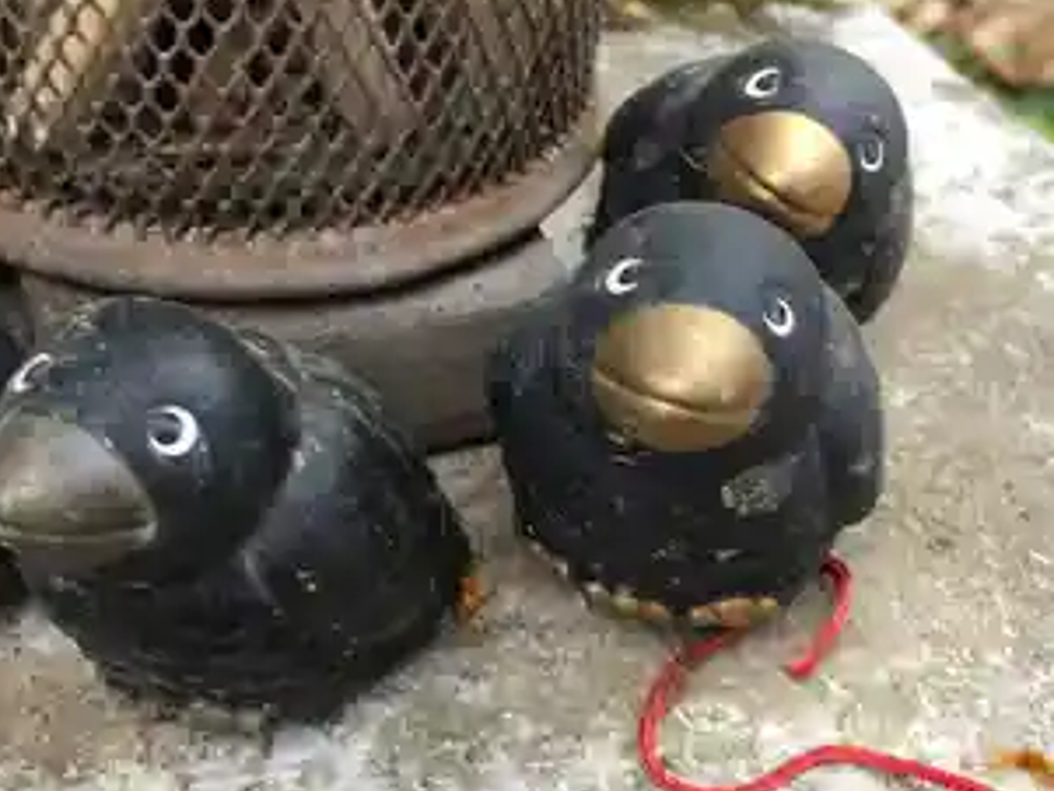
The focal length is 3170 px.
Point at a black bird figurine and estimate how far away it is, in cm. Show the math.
Location: (218, 512)
Edge pixels: (5, 397), (435, 631)
Size in pixels = √((435 - 5)² + (631 - 397)²) = 490 px
Actual size ≈ 6.9 cm
Depth = focal length · actual size / size in pixels = 3170 · 6.9 / 490 = 44.6 cm
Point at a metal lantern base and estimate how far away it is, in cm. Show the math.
Location: (390, 334)
Edge pixels: (33, 313), (502, 334)
Size in pixels = √((502 - 33)² + (334 - 313)²) = 469 px
Actual size ≈ 7.7 cm
Depth = focal length · actual size / size in pixels = 3170 · 7.7 / 469 = 52.0 cm
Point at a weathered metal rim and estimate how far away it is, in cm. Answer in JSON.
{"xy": [239, 257], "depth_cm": 49.8}
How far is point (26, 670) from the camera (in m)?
0.49
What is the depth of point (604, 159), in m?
0.55
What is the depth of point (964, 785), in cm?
46.9
